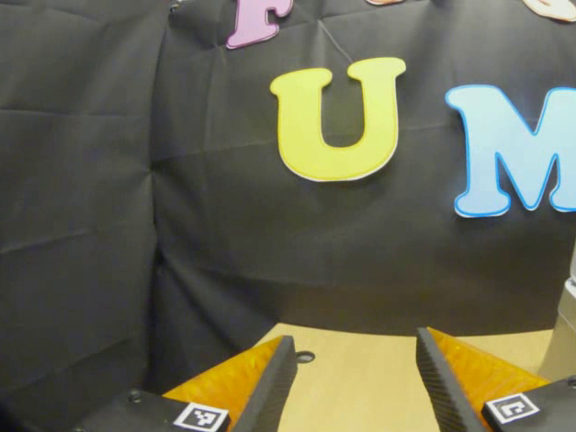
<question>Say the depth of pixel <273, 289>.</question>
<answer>0.801 m.</answer>
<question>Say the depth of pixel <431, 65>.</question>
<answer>0.544 m.</answer>
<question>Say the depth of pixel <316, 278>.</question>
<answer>0.735 m.</answer>
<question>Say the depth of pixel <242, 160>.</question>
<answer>0.780 m.</answer>
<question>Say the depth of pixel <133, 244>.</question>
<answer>0.867 m.</answer>
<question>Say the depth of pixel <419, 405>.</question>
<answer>0.413 m.</answer>
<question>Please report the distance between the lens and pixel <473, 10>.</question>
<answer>0.460 m.</answer>
